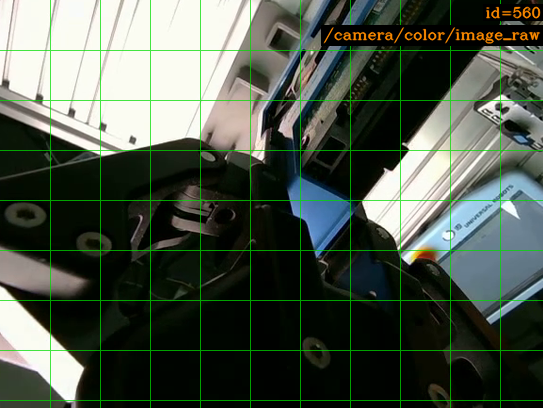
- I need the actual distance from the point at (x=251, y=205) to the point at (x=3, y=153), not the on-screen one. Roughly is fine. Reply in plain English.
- The distance from the point at (x=251, y=205) to the point at (x=3, y=153) is 1674 millimetres.
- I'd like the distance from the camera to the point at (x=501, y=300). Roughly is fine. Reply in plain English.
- Measured from the camera, the point at (x=501, y=300) is 591 millimetres away.
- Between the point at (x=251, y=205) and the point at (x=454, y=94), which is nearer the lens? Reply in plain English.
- When the point at (x=454, y=94) and the point at (x=251, y=205) are compared by distance to the camera, the closer is the point at (x=251, y=205).
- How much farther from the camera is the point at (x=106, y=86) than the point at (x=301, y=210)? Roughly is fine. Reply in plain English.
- The offset in depth of the point at (x=106, y=86) relative to the point at (x=301, y=210) is 326 millimetres.
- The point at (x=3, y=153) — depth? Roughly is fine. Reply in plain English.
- From where the picture was taken, the point at (x=3, y=153) is about 1421 millimetres away.
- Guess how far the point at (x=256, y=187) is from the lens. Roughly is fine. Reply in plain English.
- The distance from the camera to the point at (x=256, y=187) is 110 millimetres.
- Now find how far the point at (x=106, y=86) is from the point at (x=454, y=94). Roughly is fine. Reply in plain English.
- Measured in 3D, the distance from the point at (x=454, y=94) to the point at (x=106, y=86) is 428 millimetres.
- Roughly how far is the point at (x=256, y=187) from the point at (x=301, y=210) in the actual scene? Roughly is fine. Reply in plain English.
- A string stretched from the point at (x=256, y=187) to the point at (x=301, y=210) would measure 24 millimetres.
